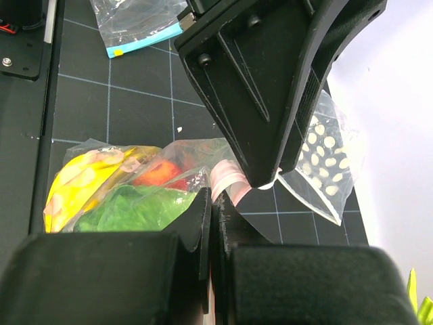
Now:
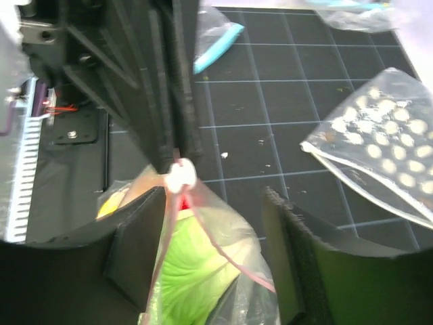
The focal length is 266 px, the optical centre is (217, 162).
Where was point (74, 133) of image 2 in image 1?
[8, 60]
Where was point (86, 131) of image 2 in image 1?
[26, 64]
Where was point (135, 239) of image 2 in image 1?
on the gripper
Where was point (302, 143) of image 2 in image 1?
hidden
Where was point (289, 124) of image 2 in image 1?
hidden
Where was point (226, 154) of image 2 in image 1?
[180, 128]
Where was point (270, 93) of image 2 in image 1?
hidden
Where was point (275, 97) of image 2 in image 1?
hidden
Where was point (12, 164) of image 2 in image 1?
out of view
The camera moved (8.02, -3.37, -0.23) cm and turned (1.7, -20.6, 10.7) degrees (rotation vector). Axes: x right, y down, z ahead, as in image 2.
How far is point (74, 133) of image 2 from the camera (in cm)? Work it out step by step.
Match in image 1: (8, 60)
Lens distortion: small
Corrected for the turn = (8, 60) rotated by (-1.7, 20.6, -10.7) degrees = (123, 111)
Parallax in x = 123 - 74 = 49 px
Pixels from centre = 123 - 217 = -94 px
Depth = (focal length * move right - pixels from centre * move ahead) / parallax = (266 * 8.02 - (-94) * (-0.23)) / 49 = (2133.32 - 21.62) / 49 = 2111.7 / 49 = 43.1 cm
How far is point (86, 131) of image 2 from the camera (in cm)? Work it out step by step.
Match in image 1: (26, 64)
Lens distortion: small
Corrected for the turn = (26, 64) rotated by (-1.7, 20.6, -10.7) degrees = (135, 111)
Parallax in x = 135 - 86 = 49 px
Pixels from centre = 135 - 217 = -82 px
Depth = (focal length * move right - pixels from centre * move ahead) / parallax = (266 * 8.02 - (-82) * (-0.23)) / 49 = (2133.32 - 18.86) / 49 = 2114.46 / 49 = 43.2 cm
